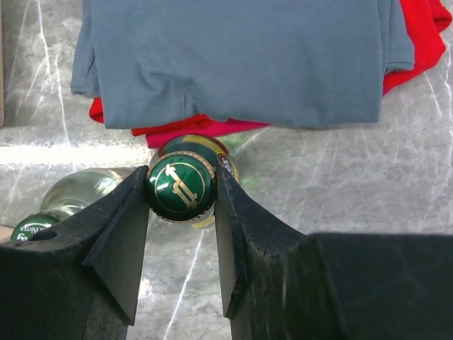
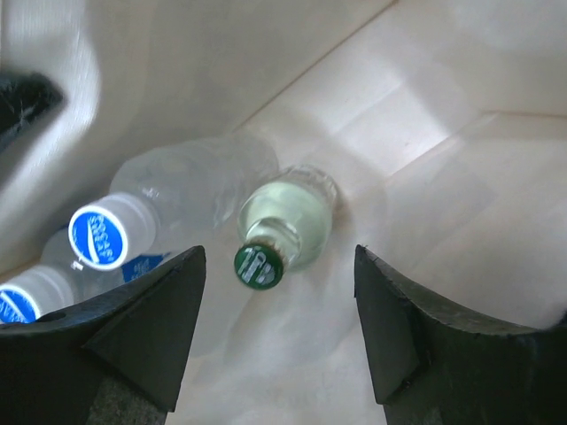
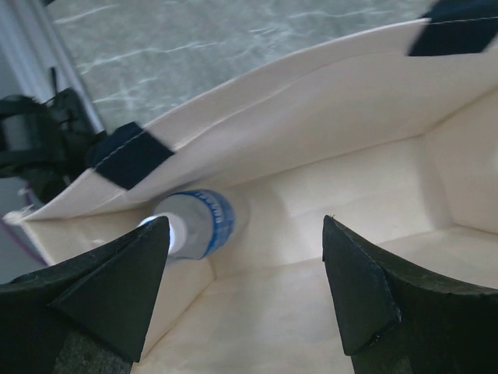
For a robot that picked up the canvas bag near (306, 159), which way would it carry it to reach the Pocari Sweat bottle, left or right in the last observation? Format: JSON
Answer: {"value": "left"}
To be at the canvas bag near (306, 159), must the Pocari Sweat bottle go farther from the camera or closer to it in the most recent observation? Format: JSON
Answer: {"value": "farther"}
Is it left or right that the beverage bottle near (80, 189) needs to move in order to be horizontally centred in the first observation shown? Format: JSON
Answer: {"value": "right"}
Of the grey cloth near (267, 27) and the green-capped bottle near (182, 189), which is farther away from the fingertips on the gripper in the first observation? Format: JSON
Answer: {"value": "grey cloth"}
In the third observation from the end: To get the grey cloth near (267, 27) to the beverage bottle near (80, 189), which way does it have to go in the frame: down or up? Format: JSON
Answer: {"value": "down"}
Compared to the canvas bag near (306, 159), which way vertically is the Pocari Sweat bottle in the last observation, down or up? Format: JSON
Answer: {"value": "down"}
